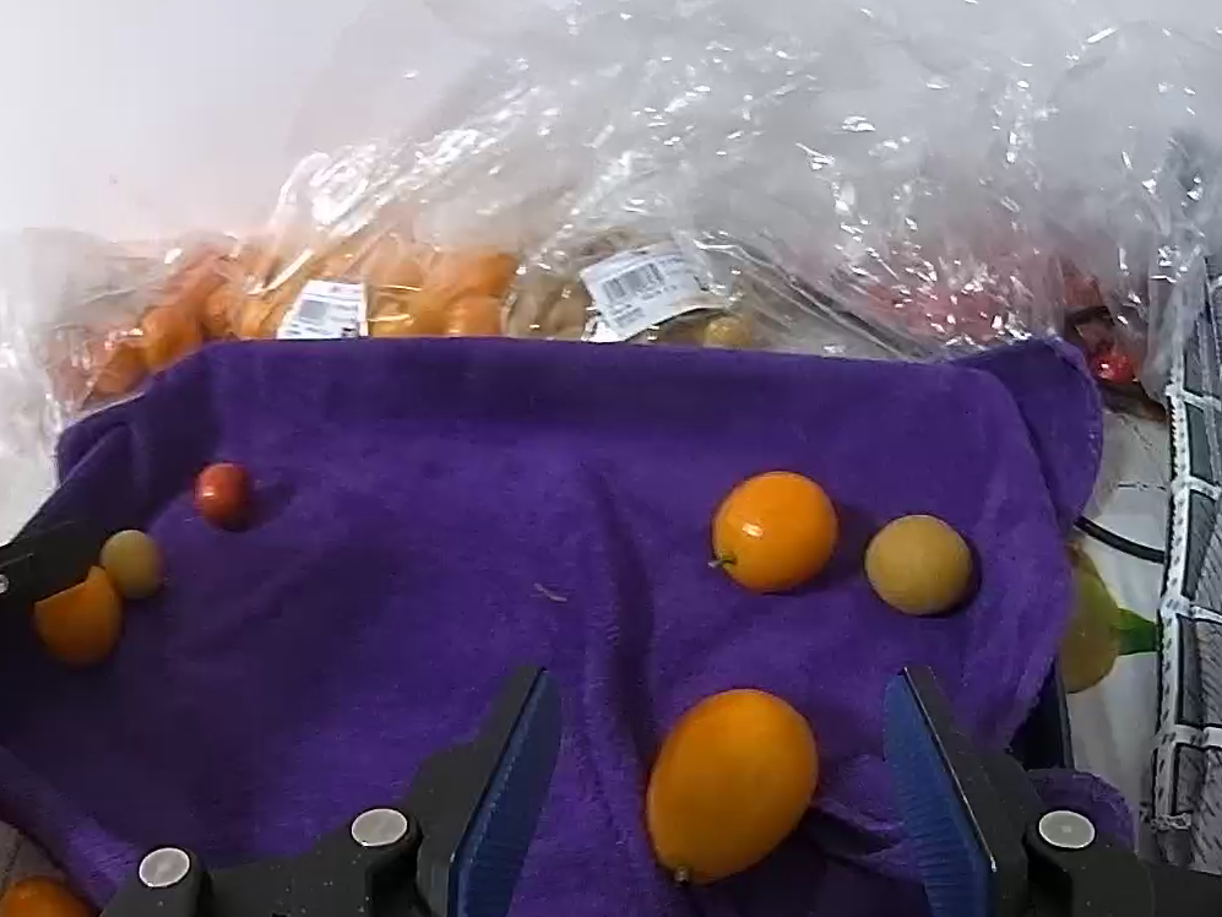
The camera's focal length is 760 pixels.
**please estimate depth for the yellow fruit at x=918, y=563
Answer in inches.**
Close to 7.4 inches.

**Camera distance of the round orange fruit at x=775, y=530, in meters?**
About 0.194 meters.

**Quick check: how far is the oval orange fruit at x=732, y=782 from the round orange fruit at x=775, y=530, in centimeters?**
roughly 7.5 centimeters

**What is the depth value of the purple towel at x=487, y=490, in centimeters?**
Around 24.2 centimeters.

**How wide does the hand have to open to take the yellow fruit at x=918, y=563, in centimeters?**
About 2.9 centimeters, judging by the image.

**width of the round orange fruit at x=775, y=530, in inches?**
Around 1.3 inches across.

